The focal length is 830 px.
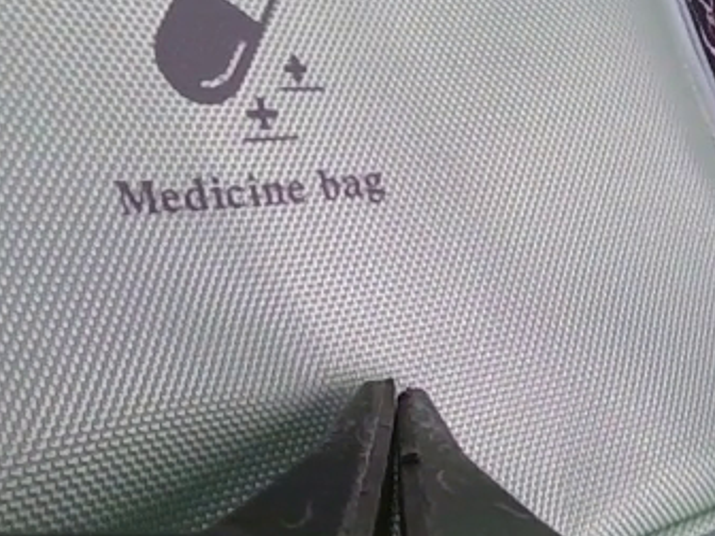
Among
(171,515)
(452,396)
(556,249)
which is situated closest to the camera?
(171,515)

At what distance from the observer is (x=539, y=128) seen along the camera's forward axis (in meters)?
0.173

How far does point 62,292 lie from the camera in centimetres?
11.4

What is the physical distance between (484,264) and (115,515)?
79mm

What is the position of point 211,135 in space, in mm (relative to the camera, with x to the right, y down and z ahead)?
(-23, -21, 131)

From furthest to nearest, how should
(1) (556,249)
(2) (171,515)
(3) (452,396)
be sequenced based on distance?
1. (1) (556,249)
2. (3) (452,396)
3. (2) (171,515)

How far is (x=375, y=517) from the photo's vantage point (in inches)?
3.81

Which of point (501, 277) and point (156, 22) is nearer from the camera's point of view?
point (156, 22)

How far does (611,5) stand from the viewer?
0.644 feet

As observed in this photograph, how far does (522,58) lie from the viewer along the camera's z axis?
177 mm

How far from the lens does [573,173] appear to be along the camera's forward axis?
0.570 ft

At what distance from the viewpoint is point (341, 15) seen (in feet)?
0.504

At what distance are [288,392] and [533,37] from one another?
0.327ft

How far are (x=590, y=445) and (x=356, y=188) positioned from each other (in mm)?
66

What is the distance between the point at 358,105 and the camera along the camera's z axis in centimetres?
14.9

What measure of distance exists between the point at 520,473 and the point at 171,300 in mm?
69

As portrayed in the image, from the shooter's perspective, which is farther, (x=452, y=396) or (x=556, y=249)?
(x=556, y=249)

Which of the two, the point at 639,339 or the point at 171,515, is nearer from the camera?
the point at 171,515

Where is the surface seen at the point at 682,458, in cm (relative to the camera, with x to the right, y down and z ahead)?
(6.6, 3.9, 16.4)

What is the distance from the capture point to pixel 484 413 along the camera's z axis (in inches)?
5.77

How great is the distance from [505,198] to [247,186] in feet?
0.181

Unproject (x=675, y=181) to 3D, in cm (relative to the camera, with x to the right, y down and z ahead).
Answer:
(7.4, -2.0, 18.9)

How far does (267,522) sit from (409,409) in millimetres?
47
